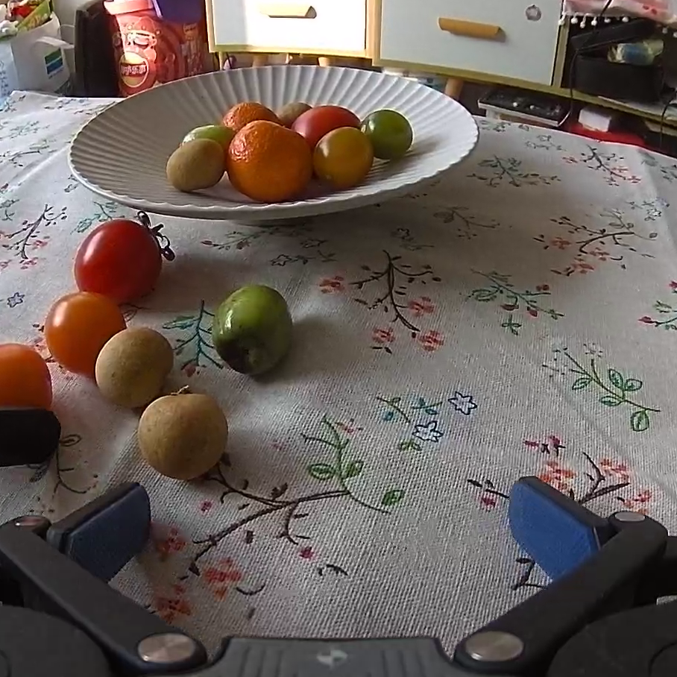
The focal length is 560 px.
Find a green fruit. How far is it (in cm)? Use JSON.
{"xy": [252, 323], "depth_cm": 17.2}
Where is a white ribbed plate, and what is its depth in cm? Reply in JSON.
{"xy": [119, 154], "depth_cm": 25.9}
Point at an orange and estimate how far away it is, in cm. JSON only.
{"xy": [268, 161], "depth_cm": 23.6}
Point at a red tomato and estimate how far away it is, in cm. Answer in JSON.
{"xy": [7, 373], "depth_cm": 15.6}
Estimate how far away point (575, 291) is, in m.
0.217
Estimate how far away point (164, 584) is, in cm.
13.0
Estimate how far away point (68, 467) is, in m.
0.158
